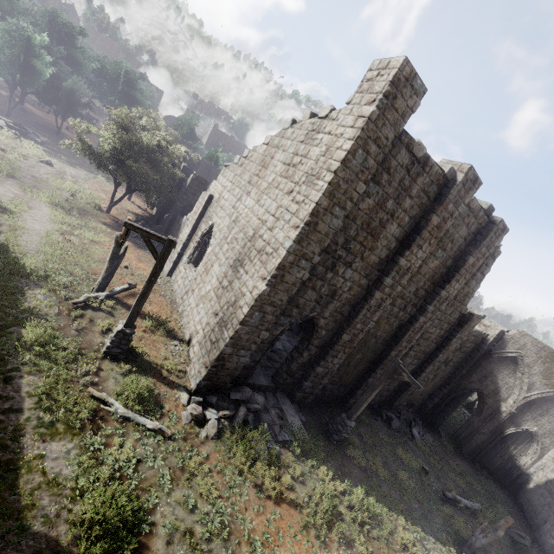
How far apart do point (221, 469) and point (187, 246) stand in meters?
12.4

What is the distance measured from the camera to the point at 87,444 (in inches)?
273

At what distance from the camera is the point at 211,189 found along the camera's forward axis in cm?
1703

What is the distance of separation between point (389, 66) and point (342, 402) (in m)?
14.7

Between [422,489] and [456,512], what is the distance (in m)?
1.98

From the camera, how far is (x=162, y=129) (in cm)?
2556

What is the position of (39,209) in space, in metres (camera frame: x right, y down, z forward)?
(-13.79, -3.94, 16.08)

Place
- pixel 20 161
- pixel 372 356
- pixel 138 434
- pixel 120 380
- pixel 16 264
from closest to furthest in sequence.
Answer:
pixel 138 434
pixel 120 380
pixel 16 264
pixel 372 356
pixel 20 161

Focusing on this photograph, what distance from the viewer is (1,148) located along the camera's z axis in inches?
837

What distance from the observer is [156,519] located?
6344 millimetres

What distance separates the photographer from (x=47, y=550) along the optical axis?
16.5 ft

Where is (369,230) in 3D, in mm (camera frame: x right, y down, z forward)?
(3401, -1708, 10219)

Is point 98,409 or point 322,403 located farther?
point 322,403

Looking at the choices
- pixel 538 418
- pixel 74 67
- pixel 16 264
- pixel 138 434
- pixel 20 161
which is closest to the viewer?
pixel 138 434

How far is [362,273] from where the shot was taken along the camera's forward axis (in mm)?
11250

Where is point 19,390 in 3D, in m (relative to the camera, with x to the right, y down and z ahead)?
(-6.64, 2.93, 7.14)

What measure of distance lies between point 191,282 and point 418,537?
14.4 metres

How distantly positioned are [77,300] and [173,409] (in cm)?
586

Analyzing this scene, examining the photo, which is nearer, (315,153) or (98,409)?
(98,409)

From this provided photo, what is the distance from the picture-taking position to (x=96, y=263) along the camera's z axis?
1421 cm

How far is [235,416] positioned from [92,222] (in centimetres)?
1608

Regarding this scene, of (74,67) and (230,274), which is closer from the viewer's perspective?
(230,274)

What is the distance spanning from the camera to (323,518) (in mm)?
8461
